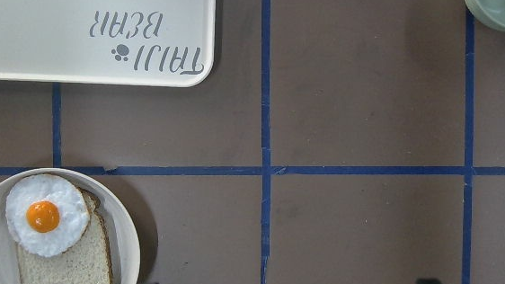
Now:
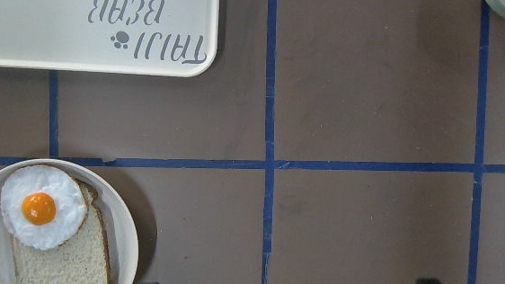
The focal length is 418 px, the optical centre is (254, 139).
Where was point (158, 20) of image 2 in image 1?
[157, 33]
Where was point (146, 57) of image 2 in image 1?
[146, 69]
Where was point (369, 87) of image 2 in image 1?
[361, 94]
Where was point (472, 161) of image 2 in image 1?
[462, 164]
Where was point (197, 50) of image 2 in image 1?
[194, 62]
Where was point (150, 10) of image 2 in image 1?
[149, 24]
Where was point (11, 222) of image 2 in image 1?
[16, 230]
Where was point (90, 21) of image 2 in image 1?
[91, 35]
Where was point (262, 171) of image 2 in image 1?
[260, 177]
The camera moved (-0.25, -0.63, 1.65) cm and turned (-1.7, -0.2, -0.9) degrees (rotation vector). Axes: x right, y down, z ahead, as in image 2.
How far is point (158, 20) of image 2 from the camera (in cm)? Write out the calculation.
Match in image 1: (157, 33)
Lens distortion: small
Corrected for the turn = (157, 33) rotated by (1.7, 0.2, 0.9) degrees = (160, 18)
Parallax in x = 160 - 158 = 2 px, too small to triangulate
Depth ≈ 46.1 cm
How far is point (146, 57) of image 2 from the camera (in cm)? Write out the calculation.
Match in image 1: (146, 69)
Lens distortion: small
Corrected for the turn = (146, 69) rotated by (1.7, 0.2, 0.9) degrees = (148, 55)
Parallax in x = 148 - 146 = 2 px, too small to triangulate
Depth ≈ 46.3 cm
